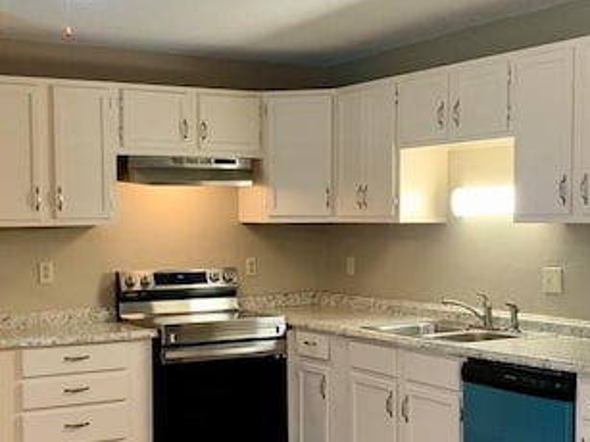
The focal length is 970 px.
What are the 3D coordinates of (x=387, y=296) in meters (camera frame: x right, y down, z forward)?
(0.53, 0.43, 5.53)

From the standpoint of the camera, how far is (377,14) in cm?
459

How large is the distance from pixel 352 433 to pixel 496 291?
39.2 inches

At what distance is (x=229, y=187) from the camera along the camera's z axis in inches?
225

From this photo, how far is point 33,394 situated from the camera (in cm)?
457

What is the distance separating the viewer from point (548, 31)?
14.7 ft

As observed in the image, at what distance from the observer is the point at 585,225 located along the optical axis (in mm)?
4314

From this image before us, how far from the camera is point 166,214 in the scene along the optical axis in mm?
5531

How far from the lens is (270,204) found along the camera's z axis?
18.1 ft

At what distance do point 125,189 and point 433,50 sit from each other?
1.83m

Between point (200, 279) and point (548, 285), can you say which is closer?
point (548, 285)

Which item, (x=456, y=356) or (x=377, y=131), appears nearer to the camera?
(x=456, y=356)

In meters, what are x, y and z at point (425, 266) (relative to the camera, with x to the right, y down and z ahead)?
(0.70, 0.25, 5.25)

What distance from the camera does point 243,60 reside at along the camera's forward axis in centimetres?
583

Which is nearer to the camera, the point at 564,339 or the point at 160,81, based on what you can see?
the point at 564,339

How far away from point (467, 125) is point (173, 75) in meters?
1.92

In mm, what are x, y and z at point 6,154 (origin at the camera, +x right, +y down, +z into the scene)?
(-1418, -325, 4743)

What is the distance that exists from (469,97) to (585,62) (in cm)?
68

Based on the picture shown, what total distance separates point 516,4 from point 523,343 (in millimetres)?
1507

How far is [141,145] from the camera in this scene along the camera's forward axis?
512 centimetres

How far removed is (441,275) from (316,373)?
2.75ft
